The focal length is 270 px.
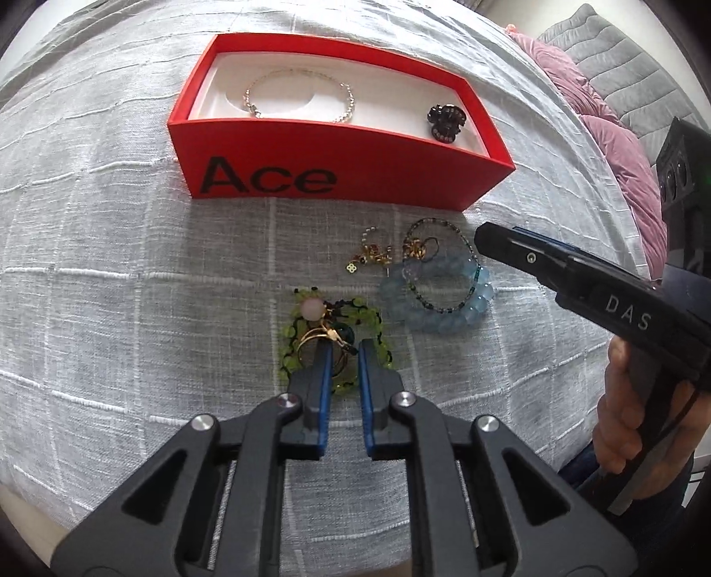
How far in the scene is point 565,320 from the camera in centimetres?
19.2

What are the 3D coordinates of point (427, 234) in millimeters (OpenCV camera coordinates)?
(52, -29, 165)

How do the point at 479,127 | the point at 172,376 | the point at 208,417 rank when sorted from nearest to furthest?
the point at 208,417, the point at 172,376, the point at 479,127

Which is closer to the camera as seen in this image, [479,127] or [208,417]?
[208,417]

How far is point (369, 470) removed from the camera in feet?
0.374

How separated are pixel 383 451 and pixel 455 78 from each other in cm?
22.7

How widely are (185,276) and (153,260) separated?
21mm

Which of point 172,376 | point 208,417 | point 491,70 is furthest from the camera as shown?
point 491,70

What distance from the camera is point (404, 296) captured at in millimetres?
149

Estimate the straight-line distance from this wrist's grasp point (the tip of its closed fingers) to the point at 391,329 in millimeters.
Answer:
28

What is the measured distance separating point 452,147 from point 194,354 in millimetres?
156

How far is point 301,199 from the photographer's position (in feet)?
0.483

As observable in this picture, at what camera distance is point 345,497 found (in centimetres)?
10.7

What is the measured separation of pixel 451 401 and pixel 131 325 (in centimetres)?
17.6

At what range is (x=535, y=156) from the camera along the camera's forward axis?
262 millimetres

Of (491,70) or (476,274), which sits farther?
(491,70)

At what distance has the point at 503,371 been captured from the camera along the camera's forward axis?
155 millimetres

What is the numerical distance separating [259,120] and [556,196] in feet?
1.107

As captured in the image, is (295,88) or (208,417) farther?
(295,88)

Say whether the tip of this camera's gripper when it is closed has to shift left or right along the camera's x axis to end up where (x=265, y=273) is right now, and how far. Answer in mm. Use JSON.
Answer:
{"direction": "left", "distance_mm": 38}

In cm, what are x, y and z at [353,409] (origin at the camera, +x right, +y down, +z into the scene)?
(0.4, 6.3, 12.3)

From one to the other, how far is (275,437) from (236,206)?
4.57 inches

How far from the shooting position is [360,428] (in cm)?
12.0

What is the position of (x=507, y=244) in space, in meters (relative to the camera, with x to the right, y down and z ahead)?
(0.084, -0.018, 0.122)

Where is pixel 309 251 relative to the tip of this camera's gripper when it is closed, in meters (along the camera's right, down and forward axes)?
(-0.018, -0.049, 0.010)

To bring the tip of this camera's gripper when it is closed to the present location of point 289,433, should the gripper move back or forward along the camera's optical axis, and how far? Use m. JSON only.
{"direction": "back", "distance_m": 0.062}

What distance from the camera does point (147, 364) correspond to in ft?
0.332
